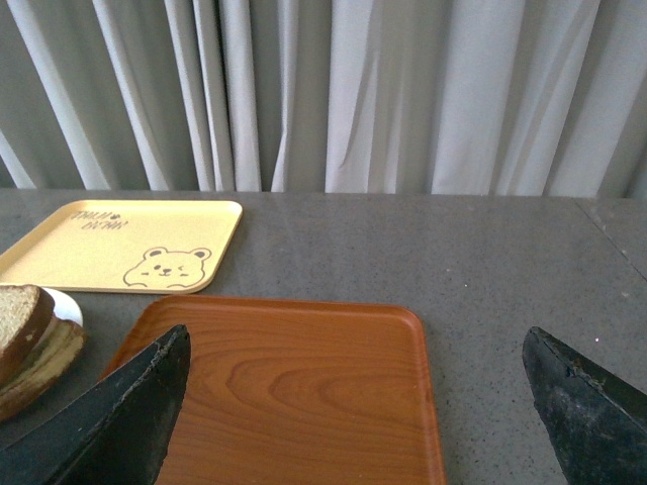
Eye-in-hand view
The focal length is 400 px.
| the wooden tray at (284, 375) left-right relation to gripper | Left. |
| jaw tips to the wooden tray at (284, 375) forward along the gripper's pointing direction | 195 mm. |
